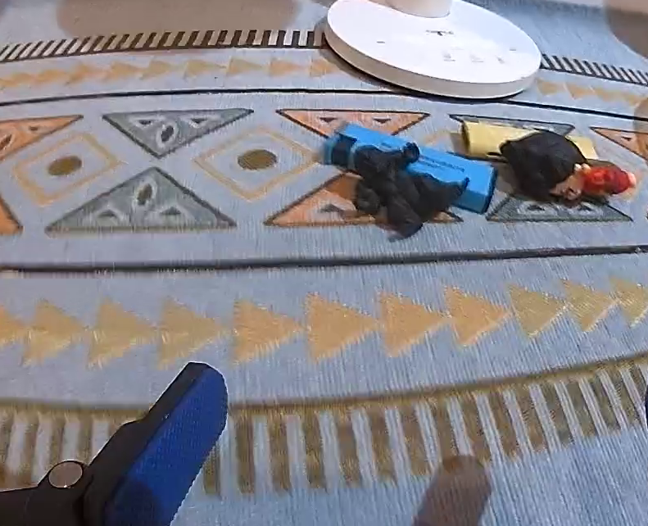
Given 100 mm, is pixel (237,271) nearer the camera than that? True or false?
false
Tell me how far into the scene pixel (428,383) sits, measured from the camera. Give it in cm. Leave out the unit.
16.5
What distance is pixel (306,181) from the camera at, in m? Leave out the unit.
0.229
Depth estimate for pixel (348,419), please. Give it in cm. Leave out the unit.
15.6
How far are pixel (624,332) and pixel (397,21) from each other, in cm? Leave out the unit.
25.9
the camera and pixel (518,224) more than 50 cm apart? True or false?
false
